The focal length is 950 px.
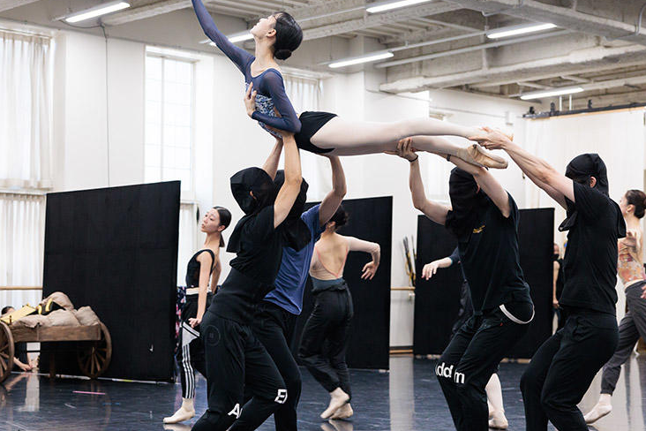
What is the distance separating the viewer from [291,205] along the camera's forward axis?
14.6ft

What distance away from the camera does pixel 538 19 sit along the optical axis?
457 inches

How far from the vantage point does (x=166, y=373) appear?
968 centimetres

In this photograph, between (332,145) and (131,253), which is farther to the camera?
(131,253)

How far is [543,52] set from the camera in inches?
572

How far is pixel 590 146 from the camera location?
1581 cm

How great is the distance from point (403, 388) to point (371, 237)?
2805mm

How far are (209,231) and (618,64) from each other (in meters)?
9.56

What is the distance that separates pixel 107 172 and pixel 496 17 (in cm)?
608

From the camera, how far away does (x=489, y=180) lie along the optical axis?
447 cm

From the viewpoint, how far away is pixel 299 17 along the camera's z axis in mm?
13504

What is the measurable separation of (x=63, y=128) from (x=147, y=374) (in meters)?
4.34

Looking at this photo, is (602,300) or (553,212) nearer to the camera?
(602,300)

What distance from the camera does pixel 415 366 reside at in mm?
12434

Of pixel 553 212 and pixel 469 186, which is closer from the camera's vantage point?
pixel 469 186

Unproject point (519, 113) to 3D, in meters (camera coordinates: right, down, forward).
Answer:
(3.87, -2.01, 18.69)

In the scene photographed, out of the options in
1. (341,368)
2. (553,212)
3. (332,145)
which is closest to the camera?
(332,145)

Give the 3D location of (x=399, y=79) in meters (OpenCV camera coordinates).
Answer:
(1.28, -2.28, 15.92)

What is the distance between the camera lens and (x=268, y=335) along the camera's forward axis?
4807 millimetres

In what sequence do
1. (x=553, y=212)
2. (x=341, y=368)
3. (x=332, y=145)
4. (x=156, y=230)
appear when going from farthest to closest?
(x=553, y=212) > (x=156, y=230) > (x=341, y=368) > (x=332, y=145)

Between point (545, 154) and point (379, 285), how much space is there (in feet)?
19.6

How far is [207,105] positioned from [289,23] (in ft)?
32.7

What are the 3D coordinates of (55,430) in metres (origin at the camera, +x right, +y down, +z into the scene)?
(-1.81, 1.45, 6.46)
